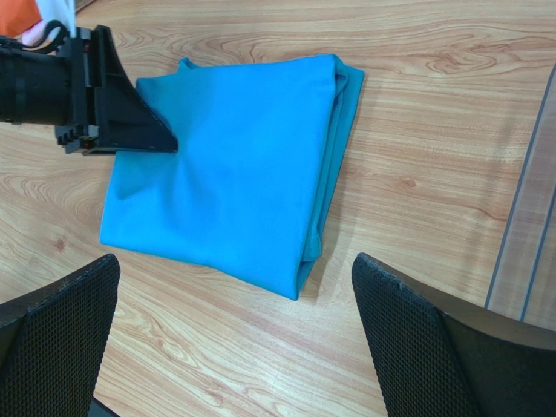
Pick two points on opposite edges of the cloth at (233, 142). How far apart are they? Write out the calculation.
Real size: about 18.3 cm
Opposite edges: (203, 264), (253, 64)
Apparent size = sqrt((253 - 203)^2 + (264 - 64)^2) = 206 px
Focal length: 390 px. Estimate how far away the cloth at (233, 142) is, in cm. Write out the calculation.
Depth = focal length * real size / apparent size = 390 * 18.3 / 206 = 34.6 cm
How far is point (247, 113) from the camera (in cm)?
34.0
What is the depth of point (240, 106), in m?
0.35
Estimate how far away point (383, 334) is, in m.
0.12
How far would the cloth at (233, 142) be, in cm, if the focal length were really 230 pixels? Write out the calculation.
Depth = focal length * real size / apparent size = 230 * 18.3 / 206 = 20.4 cm
